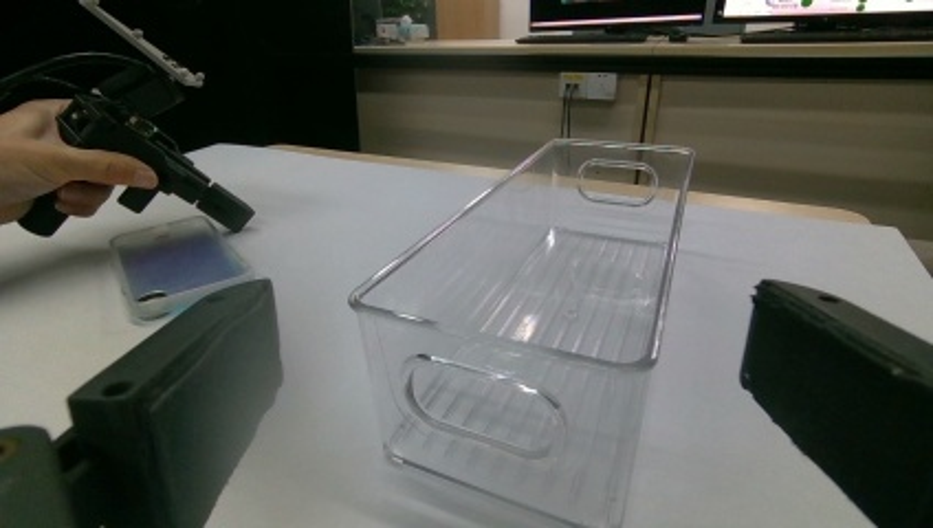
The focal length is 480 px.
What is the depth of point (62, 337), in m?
0.279
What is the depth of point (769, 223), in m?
0.383
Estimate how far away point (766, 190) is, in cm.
139.1
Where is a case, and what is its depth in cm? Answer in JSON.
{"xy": [509, 313], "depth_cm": 28.3}
